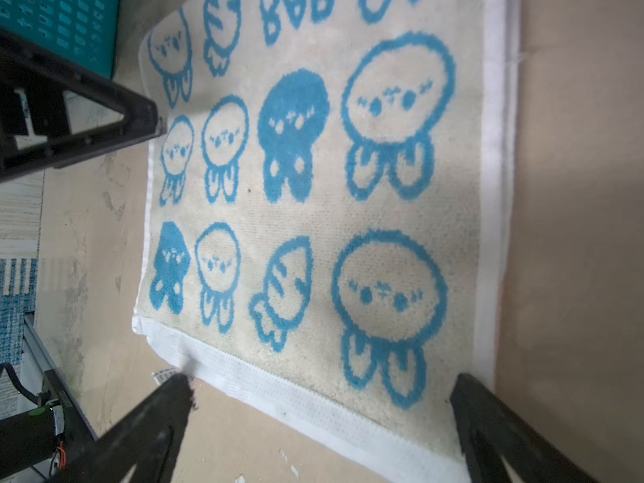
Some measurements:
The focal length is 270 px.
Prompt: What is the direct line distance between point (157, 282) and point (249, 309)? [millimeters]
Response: 116

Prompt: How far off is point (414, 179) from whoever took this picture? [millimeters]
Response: 114

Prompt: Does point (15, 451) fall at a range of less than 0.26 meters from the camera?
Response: no

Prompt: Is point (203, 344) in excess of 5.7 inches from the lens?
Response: yes

